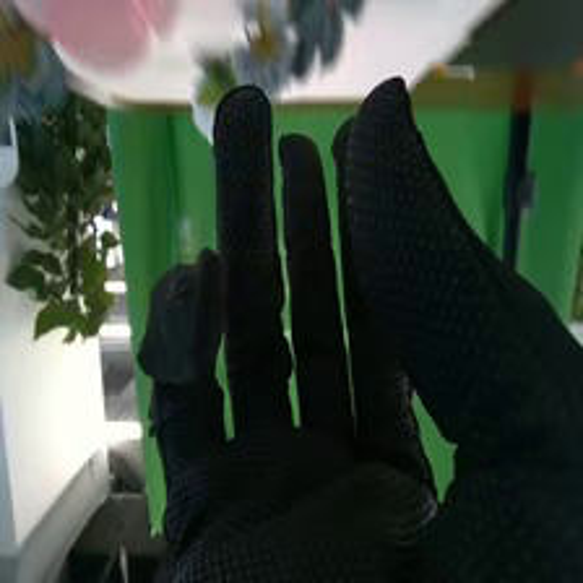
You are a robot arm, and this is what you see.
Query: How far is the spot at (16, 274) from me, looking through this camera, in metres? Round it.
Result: Around 2.17 m.
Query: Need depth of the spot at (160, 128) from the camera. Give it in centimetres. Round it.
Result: Somewhere near 124 cm.
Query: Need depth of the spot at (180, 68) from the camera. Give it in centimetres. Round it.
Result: Maybe 23 cm.
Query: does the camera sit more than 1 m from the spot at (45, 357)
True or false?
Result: True
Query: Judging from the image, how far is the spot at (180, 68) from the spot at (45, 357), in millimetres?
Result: roughly 2990 mm
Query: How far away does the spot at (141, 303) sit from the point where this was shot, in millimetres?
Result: Its depth is about 1240 mm.
